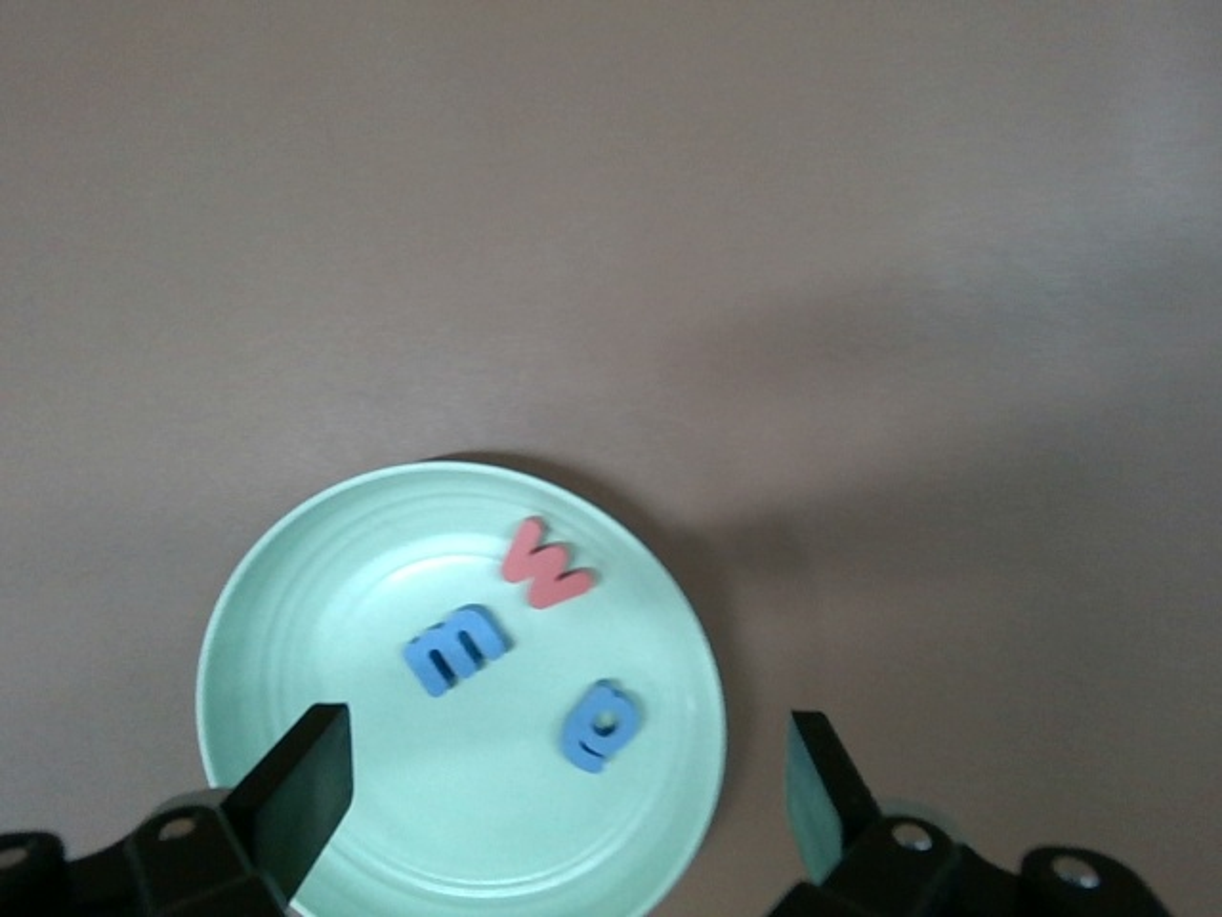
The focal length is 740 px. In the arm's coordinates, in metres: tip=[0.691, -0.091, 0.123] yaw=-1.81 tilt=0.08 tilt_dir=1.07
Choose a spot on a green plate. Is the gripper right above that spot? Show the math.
Green plate: at (472, 816)
Spot straight below the gripper: (615, 607)
Offset right in the image ~ -0.062 m
Offset up in the image ~ -0.088 m
Image right, in the arm's axes = (cos(yaw), sin(yaw)) = (cos(-1.81), sin(-1.81)) = (-0.237, -0.972)
Image up, in the arm's axes = (-sin(yaw), cos(yaw)) = (0.972, -0.237)
Move = offset right * image right + offset up * image up = -0.062 * (-0.237, -0.972) + (-0.088) * (0.972, -0.237) = (-0.071, 0.081) m
New position = tip + move = (0.691, -0.091) + (-0.071, 0.081) = (0.620, -0.010) m
Length of the move = sqrt((-0.071)**2 + 0.081**2) = 0.108 m
Lined up (within 0.02 m)? 0.108 >= 0.02, so no
